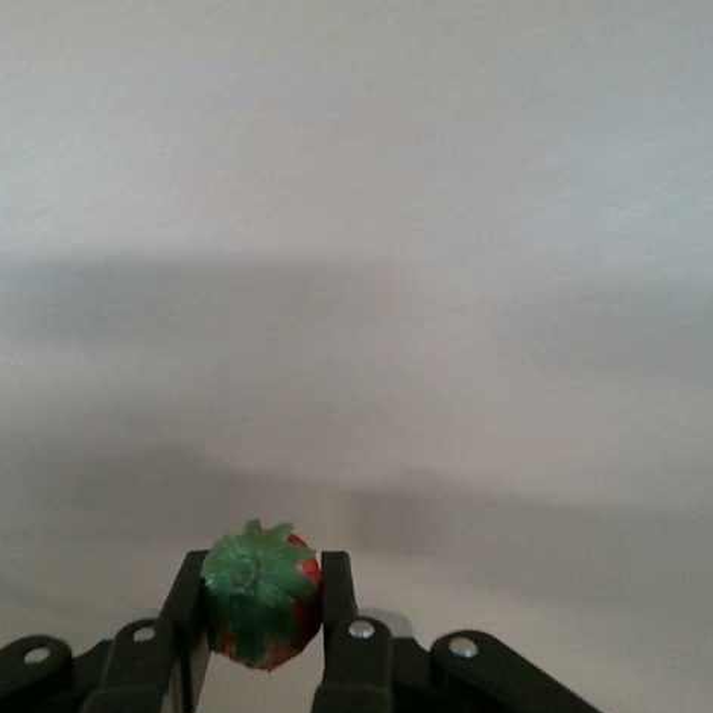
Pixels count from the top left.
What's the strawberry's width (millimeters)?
28 millimeters

